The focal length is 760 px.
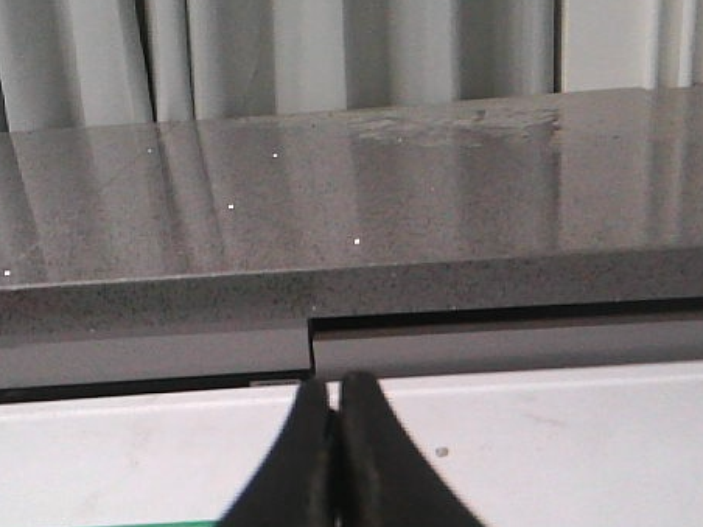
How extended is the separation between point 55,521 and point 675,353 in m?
0.441

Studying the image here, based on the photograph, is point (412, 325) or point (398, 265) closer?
point (398, 265)

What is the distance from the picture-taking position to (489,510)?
446 millimetres

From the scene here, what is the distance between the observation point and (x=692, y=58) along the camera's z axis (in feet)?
3.369

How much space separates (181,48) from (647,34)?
0.637 m

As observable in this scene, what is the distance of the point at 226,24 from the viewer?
1056 millimetres

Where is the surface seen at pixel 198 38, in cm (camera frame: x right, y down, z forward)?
(-21.5, -31.6, 105.7)

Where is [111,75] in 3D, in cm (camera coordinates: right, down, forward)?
(-34.5, -27.0, 108.3)

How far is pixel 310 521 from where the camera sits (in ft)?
0.254

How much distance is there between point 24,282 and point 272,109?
0.631m

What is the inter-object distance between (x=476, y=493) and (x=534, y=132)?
20.30 inches

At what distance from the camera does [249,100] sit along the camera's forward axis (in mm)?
1126

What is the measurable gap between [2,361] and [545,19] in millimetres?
795

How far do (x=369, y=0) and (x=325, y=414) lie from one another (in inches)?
40.48

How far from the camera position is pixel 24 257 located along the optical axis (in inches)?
23.56

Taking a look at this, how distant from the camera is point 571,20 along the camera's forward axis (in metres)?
1.023

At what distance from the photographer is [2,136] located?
105.4 cm

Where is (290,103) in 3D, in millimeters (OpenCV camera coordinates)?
(-90, -236, 1114)

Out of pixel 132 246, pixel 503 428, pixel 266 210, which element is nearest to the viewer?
pixel 503 428

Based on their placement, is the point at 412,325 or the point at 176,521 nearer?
the point at 176,521

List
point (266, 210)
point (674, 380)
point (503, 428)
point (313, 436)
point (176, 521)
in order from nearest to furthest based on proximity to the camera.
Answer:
point (313, 436), point (176, 521), point (503, 428), point (674, 380), point (266, 210)

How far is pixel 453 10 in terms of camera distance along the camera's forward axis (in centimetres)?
101.5
